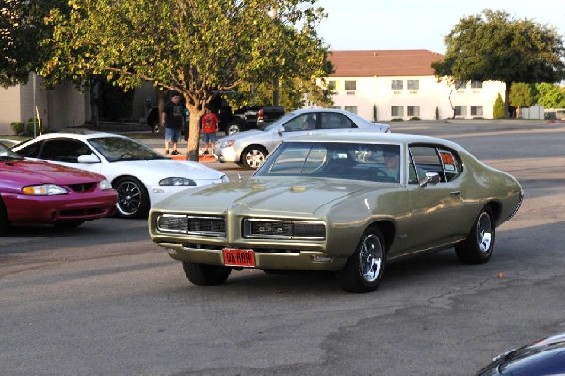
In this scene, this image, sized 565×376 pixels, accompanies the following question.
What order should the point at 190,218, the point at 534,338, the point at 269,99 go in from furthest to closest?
the point at 269,99
the point at 190,218
the point at 534,338

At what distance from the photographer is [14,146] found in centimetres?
1739

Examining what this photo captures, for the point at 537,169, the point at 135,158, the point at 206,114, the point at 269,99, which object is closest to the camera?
the point at 135,158

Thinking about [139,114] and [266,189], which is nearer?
[266,189]

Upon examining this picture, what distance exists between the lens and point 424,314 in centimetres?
843

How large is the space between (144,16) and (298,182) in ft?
60.8

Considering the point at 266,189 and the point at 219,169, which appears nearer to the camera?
the point at 266,189

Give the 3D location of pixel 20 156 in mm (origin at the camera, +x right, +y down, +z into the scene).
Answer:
(-3672, -435, 15234)

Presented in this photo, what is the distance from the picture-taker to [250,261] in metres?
8.91

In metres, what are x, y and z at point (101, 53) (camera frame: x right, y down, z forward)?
(-4.73, -3.52, 28.42)

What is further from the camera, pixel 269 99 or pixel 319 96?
pixel 319 96

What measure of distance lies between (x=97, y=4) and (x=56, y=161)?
40.7 feet

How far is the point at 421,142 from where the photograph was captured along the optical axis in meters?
10.7

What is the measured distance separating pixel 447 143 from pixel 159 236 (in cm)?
348

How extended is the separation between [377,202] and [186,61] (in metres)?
19.3

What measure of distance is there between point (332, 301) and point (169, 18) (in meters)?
19.9

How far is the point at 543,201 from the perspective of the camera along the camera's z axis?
59.4 ft

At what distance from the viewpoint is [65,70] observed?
30438 millimetres

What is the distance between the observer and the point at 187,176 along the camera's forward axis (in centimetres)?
1575

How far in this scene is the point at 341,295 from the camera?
927 cm

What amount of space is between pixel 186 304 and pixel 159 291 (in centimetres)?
74

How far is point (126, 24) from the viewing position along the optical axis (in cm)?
2786

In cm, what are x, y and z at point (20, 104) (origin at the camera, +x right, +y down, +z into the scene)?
(-1050, -336, 4356)
